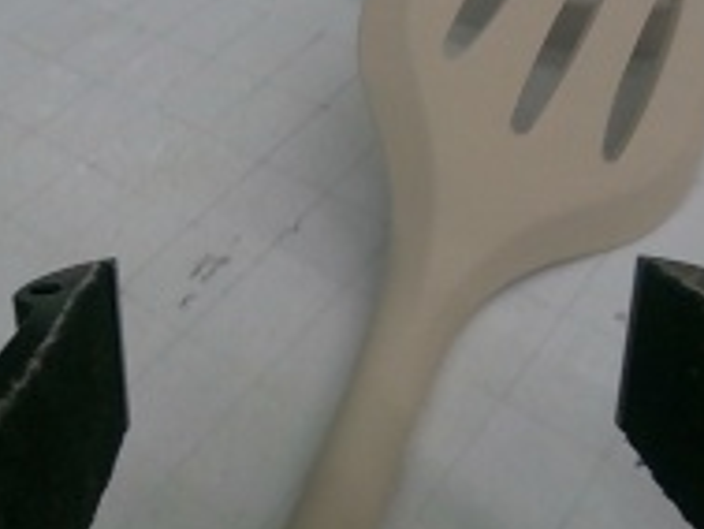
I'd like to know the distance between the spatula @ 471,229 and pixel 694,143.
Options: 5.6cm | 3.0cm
5.6cm
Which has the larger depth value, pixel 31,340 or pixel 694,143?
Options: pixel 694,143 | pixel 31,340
pixel 694,143
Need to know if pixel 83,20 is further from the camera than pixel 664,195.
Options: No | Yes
Yes
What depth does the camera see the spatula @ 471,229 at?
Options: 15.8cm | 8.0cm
15.8cm
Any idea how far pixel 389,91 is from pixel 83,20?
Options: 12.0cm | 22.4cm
12.0cm
